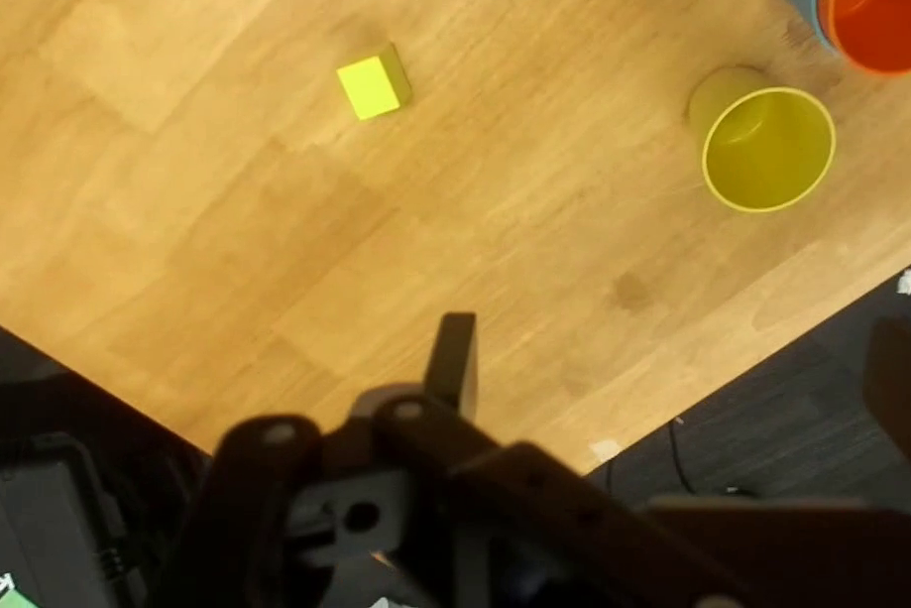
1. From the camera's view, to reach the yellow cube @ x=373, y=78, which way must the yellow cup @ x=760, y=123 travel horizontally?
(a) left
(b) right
(a) left
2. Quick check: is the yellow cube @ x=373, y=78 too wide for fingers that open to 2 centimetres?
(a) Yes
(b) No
(a) Yes
